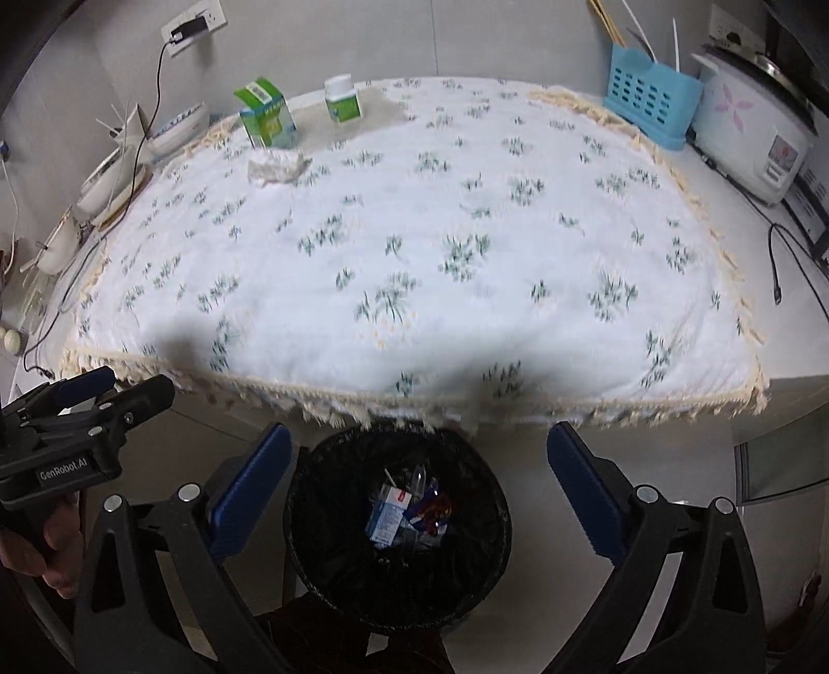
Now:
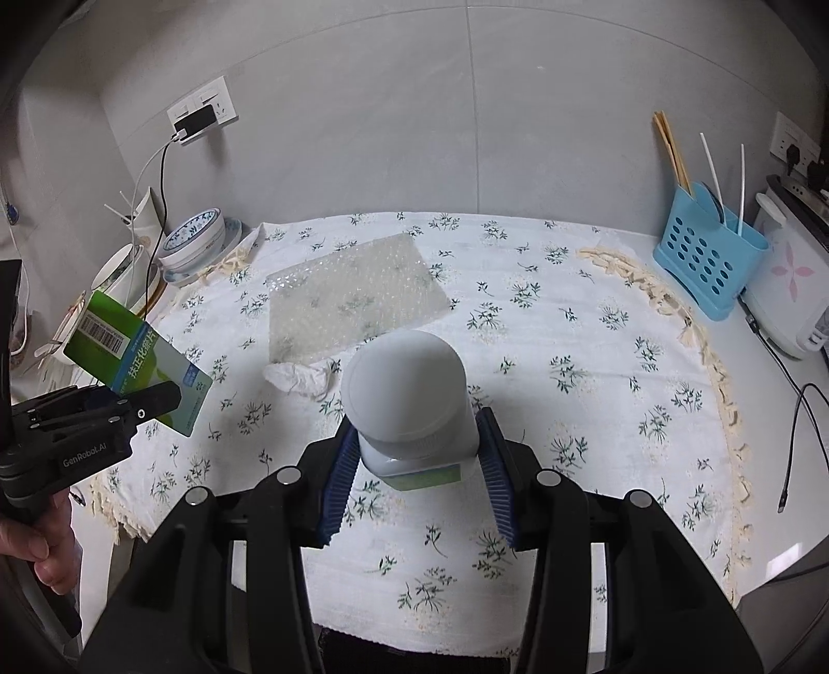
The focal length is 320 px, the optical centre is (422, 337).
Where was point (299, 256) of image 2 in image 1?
hidden
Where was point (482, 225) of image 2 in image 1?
[440, 82]
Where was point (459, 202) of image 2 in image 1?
[420, 69]
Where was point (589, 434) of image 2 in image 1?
[545, 179]
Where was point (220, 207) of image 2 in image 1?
[205, 100]
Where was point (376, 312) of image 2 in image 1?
[346, 129]
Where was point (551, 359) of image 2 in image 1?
[502, 140]
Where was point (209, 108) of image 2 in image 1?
[201, 18]
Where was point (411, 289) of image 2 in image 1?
[376, 114]
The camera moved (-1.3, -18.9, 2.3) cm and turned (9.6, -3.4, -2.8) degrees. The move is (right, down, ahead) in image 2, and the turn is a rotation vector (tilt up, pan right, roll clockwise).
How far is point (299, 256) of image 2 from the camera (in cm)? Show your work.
Same point in image 1: hidden, so can't triangulate
Depth by eye ~ 47.2 cm
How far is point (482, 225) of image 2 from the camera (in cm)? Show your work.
Same point in image 1: (440, 82)
Lens distortion: too large to triangulate
Depth by eye ~ 46.1 cm
